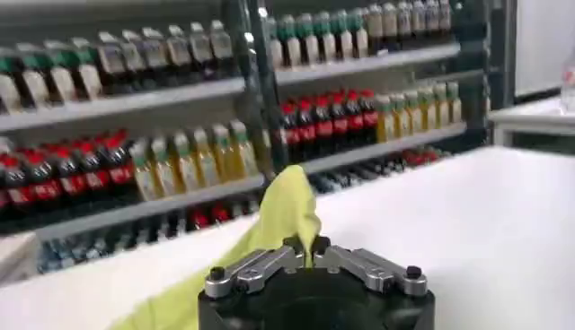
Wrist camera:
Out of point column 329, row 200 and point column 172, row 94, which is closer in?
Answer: Point column 329, row 200.
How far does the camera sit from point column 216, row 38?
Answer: 105.5 cm.
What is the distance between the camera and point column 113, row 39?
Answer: 96.3 cm.
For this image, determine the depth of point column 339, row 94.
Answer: 127.3 cm.
